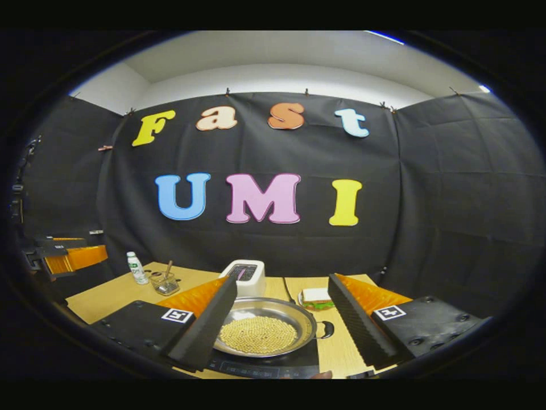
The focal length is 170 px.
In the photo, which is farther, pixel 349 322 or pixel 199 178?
pixel 199 178

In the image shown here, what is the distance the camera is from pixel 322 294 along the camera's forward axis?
1.544 ft

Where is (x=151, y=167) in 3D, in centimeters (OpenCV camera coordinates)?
(-73.1, -27.3, 79.5)

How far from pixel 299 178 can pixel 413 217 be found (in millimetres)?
682

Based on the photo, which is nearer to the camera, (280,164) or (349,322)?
(349,322)

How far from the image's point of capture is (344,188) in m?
0.80

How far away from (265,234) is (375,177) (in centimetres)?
67.5

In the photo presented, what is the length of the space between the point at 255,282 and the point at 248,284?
0.098ft

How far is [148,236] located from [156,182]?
383mm

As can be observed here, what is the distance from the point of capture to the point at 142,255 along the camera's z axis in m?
0.82

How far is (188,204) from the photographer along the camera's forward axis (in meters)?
0.86

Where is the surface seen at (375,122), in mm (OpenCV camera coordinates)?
(601, -583, 761)

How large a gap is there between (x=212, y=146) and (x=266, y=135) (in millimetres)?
295

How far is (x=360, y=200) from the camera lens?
2.620 feet

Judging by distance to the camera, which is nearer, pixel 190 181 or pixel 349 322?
pixel 349 322

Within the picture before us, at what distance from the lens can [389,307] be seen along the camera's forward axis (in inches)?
2.30

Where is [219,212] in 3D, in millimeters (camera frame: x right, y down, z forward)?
(-274, 41, 851)

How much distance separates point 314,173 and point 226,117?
2.021 feet

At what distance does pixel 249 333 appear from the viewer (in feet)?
0.96

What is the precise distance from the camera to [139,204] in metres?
0.79

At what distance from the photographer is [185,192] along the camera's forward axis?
0.86m
